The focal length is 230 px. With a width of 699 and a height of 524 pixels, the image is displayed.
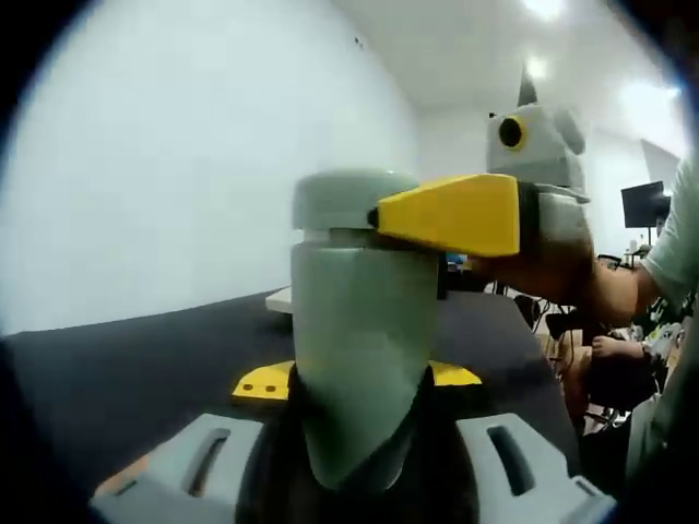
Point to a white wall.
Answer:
(165,153)

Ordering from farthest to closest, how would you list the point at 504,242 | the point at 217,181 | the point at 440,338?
the point at 217,181 → the point at 440,338 → the point at 504,242

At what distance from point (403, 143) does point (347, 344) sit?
6.636ft

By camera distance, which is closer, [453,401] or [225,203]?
[453,401]

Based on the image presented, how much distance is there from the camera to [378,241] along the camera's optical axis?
2.86 inches

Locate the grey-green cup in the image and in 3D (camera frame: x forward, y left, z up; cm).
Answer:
(360, 350), at (7.4, -0.2, -3.0)

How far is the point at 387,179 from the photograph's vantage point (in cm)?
6.9

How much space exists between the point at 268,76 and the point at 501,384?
98.5cm

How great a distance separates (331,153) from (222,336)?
2.859ft

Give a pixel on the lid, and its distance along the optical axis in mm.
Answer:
(347,197), 69 mm

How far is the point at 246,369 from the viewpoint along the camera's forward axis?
0.746 feet

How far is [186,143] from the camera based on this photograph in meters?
0.397

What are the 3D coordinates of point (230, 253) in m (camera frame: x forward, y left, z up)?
(0.562, 0.333, 0.023)

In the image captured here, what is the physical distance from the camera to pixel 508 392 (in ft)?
0.547

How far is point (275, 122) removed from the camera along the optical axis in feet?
2.124

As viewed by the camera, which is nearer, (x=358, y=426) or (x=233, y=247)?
(x=358, y=426)

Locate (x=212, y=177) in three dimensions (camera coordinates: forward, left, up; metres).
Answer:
(0.486, 0.366, 0.220)

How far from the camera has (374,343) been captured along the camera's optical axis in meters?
0.073

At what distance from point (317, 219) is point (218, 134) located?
63.4 centimetres

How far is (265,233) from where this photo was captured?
0.671m
